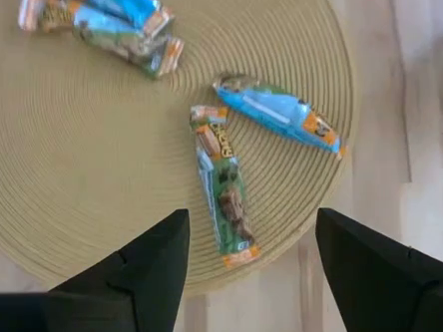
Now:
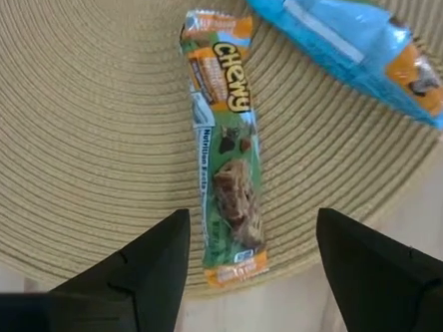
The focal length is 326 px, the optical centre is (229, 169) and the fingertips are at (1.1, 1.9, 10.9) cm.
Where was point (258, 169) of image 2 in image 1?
[243, 189]
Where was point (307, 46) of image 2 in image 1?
[259, 119]
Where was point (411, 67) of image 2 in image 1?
[314, 123]
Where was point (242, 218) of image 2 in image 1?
[239, 220]
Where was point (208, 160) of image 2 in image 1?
[212, 189]
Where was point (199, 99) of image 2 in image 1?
[202, 154]
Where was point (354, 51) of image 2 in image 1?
[284, 118]
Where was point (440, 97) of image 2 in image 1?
[332, 135]
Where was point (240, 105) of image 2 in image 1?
[228, 153]
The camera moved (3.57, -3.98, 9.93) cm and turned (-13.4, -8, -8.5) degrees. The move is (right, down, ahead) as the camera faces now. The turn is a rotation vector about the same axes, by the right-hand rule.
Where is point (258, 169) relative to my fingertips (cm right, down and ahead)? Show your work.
Same point in image 1: (243, 189)
Lens distortion: small
Corrected for the turn = (243, 189) rotated by (13.4, 8, 8.5) degrees = (292, 117)
Shift in y = 117 - 169 = -52 px
Pixels from centre = 117 - 169 = -52 px
Depth = (focal length * move down - pixels from centre * move ahead) / shift = (326 * (-3.98) - (-52) * 9.93) / (-52) = (-1297.48 - (-516.36)) / (-52) = -781.12 / (-52) = 15.0 cm
Right of the camera = (x - centre x) * depth / focal length = (258 - 229) * 15.0 / 326 = 1.3 cm
Down from the camera = (y - centre y) * depth / focal length = (169 - 169) * 15.0 / 326 = 0.0 cm
Offset = (right, down, depth) - fingertips = (1.3, 0.0, 15.0) - (1.1, 1.9, 10.9) = (0.2, -1.9, 4.1) cm
Is that point where the fingertips would close? no
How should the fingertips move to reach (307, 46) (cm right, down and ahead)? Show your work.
Same point in image 1: (259, 119)
Lens distortion: small
Corrected for the turn = (259, 119) rotated by (13.4, 8, 8.5) degrees = (323, 43)
Shift in x = 323 - 307 = 16 px
Pixels from centre = 323 - 229 = 94 px
Depth = (focal length * move right - pixels from centre * move ahead) / shift = (326 * 3.57 - 94 * 9.93) / 16 = (1163.82 - 933.42) / 16 = 230.4 / 16 = 14.4 cm
Right of the camera = (x - centre x) * depth / focal length = (307 - 229) * 14.4 / 326 = 3.4 cm
Down from the camera = (y - centre y) * depth / focal length = (46 - 169) * 14.4 / 326 = -5.4 cm
Offset = (right, down, depth) - fingertips = (3.4, -5.4, 14.4) - (1.1, 1.9, 10.9) = (2.3, -7.3, 3.5) cm
Is that point where the fingertips would close? no
